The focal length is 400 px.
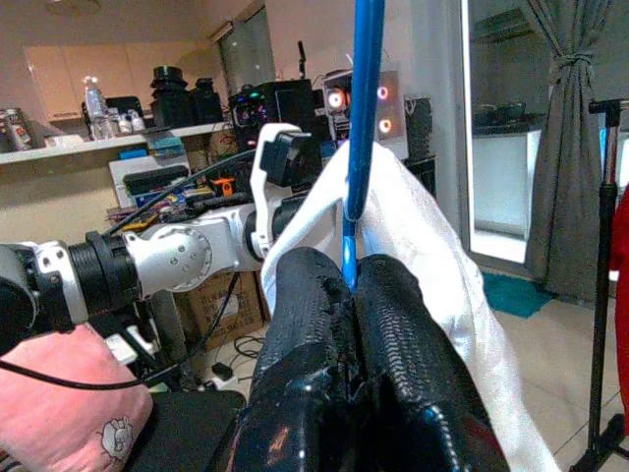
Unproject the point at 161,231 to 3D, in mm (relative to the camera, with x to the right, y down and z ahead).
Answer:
(-129, -1, 336)

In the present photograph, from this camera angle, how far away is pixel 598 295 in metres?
0.86

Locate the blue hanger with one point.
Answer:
(359, 137)

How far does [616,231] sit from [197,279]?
2.936ft

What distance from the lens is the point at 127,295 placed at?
0.32 metres

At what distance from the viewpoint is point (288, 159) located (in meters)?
0.30

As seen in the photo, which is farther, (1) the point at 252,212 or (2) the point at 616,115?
(2) the point at 616,115

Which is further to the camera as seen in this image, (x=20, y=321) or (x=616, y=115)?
(x=616, y=115)

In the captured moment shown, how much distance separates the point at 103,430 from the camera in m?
0.77

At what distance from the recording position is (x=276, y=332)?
0.215 ft

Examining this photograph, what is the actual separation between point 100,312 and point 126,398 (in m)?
0.62

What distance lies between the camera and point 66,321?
0.30 meters

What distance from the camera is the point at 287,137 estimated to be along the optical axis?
30.2cm

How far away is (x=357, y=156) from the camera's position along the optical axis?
0.08 metres

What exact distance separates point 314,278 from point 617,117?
98.1 cm

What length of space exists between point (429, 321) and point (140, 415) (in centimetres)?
95.1

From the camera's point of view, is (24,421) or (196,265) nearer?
(196,265)

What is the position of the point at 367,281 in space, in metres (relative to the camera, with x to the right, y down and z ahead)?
(0.011, 0.010, 0.081)
